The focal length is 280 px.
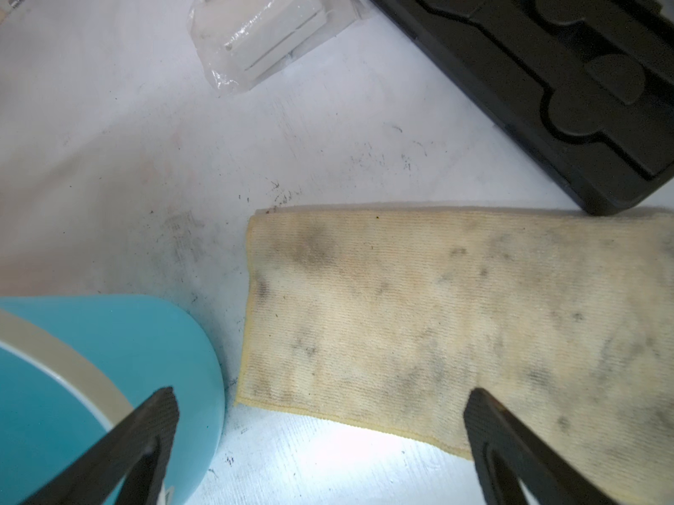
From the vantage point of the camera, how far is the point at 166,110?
0.904 feet

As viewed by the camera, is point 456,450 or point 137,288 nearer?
point 456,450

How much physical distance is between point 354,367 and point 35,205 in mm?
400

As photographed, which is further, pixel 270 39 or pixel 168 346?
pixel 270 39

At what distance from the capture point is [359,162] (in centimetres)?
23.1

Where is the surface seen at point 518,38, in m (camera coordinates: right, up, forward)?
(0.115, 0.127, 0.186)

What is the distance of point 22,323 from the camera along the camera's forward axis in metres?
0.111

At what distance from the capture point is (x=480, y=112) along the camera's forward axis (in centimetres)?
21.5

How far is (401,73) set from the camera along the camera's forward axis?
229mm

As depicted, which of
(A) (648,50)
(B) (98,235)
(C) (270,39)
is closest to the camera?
(A) (648,50)

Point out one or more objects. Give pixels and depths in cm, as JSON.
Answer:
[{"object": "cloth", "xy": [456, 315], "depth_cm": 20.7}]

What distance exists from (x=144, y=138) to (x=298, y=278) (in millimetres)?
218

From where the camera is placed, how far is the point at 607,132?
176mm

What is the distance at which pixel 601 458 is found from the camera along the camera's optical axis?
18.3 centimetres

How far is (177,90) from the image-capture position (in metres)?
0.274

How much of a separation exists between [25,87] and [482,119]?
51.8 cm

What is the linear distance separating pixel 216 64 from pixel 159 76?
9.6 centimetres

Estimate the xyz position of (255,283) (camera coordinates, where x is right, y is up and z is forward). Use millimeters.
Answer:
(-70, -24, 237)
